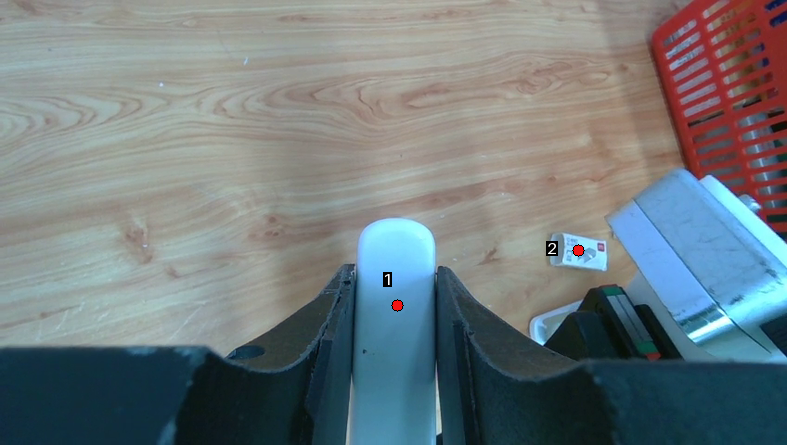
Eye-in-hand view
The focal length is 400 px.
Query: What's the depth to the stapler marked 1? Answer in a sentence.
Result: The distance between the lens and the stapler marked 1 is 0.125 metres.
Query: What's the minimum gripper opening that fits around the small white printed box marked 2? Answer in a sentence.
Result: Measured across, the small white printed box marked 2 comes to 0.031 metres.
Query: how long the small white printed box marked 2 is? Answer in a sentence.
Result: The physical length of the small white printed box marked 2 comes to roughly 0.059 metres.
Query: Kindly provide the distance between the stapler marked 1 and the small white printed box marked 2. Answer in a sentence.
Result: Measured in 3D, the distance from the stapler marked 1 to the small white printed box marked 2 is 0.312 metres.
